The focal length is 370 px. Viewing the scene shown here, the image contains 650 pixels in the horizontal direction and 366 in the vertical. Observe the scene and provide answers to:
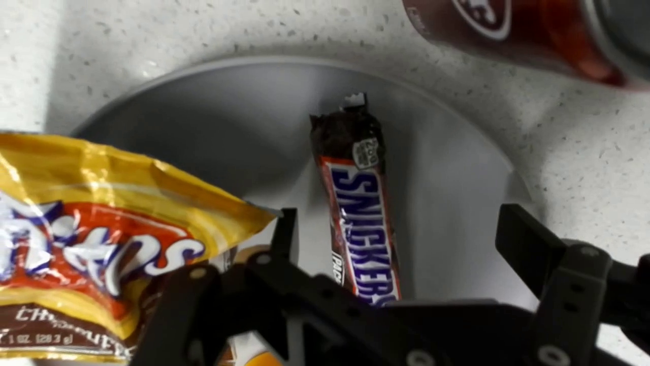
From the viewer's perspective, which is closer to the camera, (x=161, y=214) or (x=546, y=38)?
(x=546, y=38)

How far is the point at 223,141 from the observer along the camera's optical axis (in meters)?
0.17

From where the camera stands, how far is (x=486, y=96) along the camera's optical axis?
0.17 meters

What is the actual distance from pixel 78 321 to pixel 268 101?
0.13 metres

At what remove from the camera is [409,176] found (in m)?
0.18

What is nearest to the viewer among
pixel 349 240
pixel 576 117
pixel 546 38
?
pixel 546 38

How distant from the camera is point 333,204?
150 mm

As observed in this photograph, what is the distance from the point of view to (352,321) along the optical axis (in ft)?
0.27

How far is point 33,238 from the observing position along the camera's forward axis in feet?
0.44

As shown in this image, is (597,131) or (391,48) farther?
(597,131)

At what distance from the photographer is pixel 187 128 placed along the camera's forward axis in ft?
0.53

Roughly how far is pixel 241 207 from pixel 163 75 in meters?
0.07

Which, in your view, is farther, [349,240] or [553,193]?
[553,193]

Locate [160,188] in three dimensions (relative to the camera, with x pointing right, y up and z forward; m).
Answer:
(-0.057, -0.003, 0.126)

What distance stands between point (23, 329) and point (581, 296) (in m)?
0.22

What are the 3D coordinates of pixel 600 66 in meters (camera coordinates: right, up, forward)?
(0.048, 0.020, 0.066)

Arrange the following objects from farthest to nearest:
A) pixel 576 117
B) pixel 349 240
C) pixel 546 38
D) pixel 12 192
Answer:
pixel 576 117 → pixel 349 240 → pixel 12 192 → pixel 546 38

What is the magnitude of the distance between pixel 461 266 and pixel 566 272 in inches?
4.21

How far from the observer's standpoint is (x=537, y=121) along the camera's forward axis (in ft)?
0.58

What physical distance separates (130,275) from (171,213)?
0.105ft

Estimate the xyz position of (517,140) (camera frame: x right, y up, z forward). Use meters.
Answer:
(0.091, 0.018, 0.178)

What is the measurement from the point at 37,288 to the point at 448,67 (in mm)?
194

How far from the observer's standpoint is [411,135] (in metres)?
0.17
